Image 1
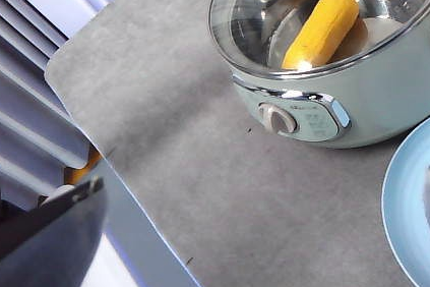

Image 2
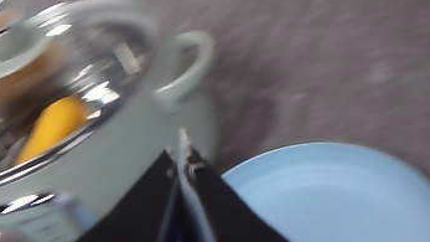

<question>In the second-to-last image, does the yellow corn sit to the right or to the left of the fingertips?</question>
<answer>Right</answer>
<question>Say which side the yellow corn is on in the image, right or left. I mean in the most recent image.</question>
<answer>Left</answer>
